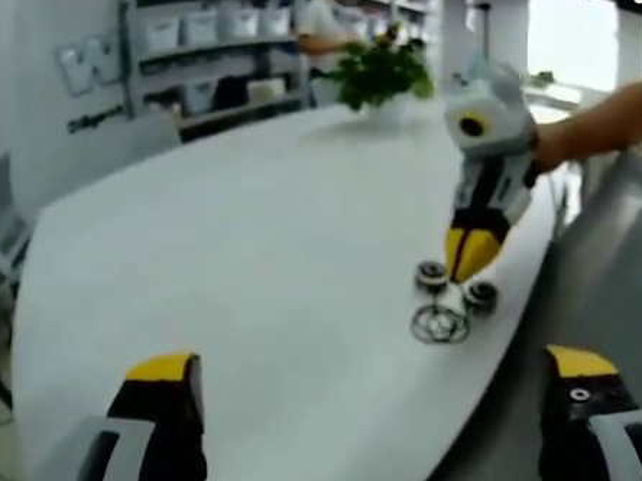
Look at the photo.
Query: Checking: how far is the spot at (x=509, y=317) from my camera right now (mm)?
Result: 273 mm
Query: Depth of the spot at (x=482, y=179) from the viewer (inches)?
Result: 10.1 in
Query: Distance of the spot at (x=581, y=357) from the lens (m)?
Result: 0.076 m
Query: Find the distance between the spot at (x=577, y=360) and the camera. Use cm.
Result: 7.6 cm
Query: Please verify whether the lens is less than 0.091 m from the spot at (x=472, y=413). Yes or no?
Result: no
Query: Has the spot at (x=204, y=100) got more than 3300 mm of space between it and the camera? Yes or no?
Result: no
